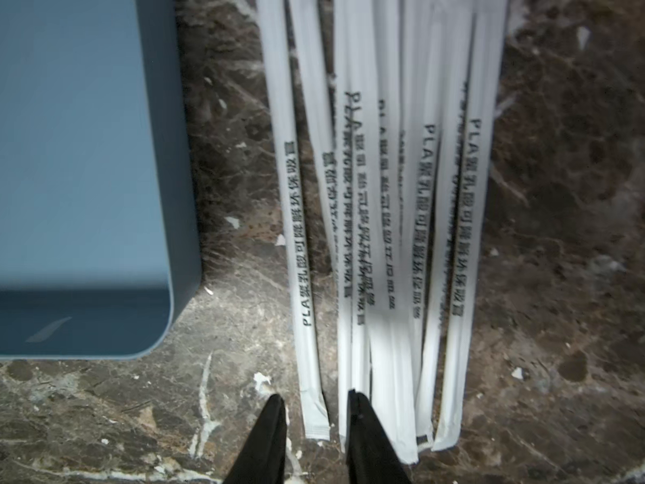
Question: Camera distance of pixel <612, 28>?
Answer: 5.0 inches

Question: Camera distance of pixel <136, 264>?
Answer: 5.8 inches

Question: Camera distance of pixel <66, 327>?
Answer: 5.2 inches

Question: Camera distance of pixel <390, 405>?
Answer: 5.7 inches

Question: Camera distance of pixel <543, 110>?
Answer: 5.2 inches

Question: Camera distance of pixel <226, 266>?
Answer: 5.8 inches

